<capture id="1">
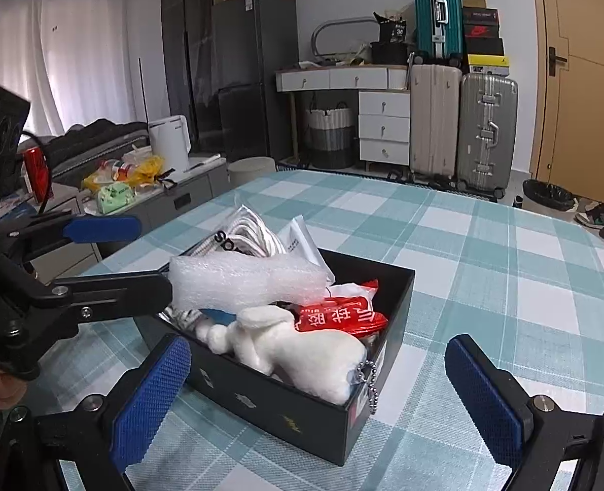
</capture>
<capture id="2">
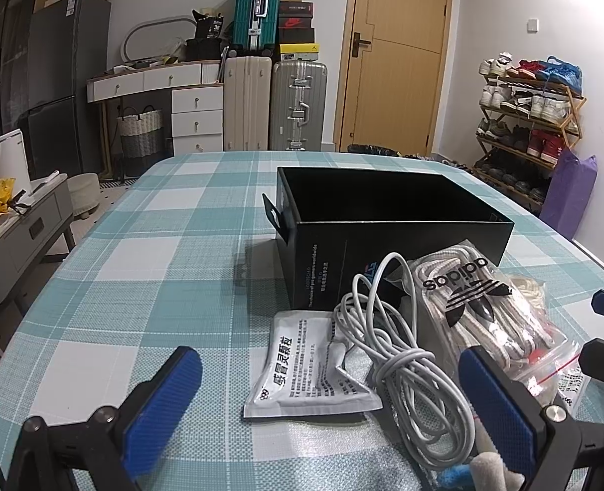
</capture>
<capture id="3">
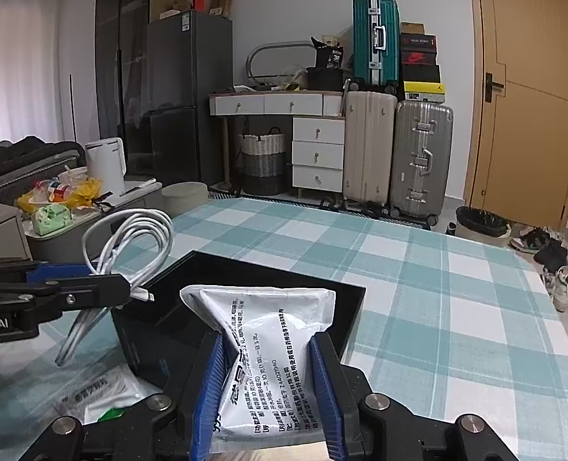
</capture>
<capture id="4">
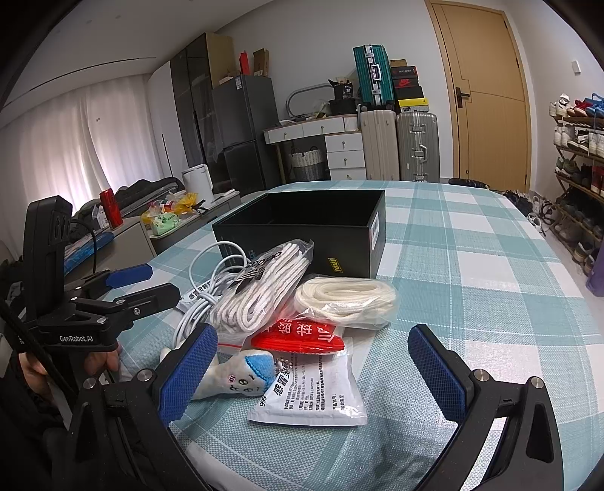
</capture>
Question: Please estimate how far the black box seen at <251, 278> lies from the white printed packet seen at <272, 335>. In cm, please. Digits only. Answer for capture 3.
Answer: 22.5

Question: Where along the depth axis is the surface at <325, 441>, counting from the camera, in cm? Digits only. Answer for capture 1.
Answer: 15.1

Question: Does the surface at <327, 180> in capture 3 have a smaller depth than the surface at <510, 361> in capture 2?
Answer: no

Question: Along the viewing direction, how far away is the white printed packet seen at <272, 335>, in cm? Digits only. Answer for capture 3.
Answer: 10.0

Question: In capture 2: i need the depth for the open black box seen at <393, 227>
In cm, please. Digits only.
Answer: 18.6

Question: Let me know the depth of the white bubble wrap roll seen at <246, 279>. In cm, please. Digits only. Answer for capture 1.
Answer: 16.4

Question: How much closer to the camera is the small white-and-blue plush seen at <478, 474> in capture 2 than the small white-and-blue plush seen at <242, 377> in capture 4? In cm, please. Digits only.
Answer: 5.3

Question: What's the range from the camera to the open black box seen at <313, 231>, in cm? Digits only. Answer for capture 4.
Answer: 21.2

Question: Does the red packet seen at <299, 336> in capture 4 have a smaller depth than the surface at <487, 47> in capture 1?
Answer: yes

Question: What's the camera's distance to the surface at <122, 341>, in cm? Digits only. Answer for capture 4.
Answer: 20.3

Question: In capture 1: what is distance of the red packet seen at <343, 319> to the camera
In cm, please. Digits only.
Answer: 17.0

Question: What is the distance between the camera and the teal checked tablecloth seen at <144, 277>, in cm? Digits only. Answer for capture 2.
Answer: 24.3

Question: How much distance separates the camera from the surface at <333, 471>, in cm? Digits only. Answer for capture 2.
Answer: 11.6

